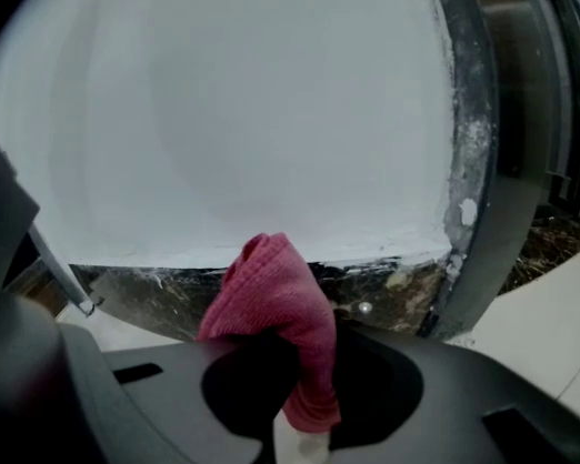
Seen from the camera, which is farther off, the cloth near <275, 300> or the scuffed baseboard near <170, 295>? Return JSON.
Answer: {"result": "scuffed baseboard"}
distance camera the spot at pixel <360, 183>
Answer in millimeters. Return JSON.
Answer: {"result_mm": 79}
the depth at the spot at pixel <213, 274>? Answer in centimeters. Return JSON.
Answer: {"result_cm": 10.7}
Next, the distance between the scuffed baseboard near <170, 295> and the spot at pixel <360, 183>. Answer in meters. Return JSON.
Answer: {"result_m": 0.169}
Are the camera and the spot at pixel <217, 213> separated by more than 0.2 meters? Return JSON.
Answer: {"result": false}
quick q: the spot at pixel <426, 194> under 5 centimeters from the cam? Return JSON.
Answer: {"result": false}
